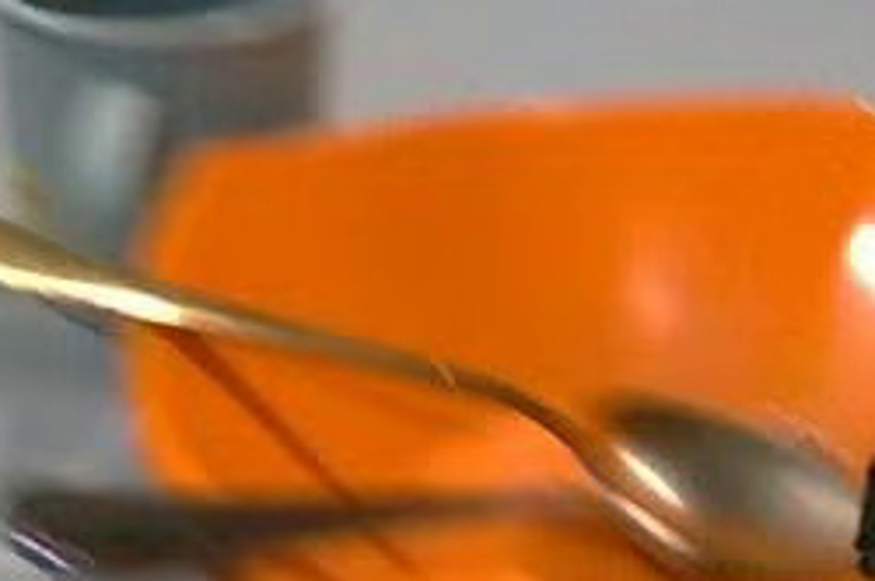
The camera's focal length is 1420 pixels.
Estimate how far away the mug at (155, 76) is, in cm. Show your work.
Physical size ~ 6.9 cm
Edge pixels: (4, 96), (323, 54)
Size in the image = sqrt((323 - 4)**2 + (96 - 54)**2) = 322 px
Distance = focal length * physical size / size in the image = 1420 * 6.9 / 322 = 30.4 cm
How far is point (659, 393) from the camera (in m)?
0.29
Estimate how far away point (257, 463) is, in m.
0.24
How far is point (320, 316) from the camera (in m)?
0.28
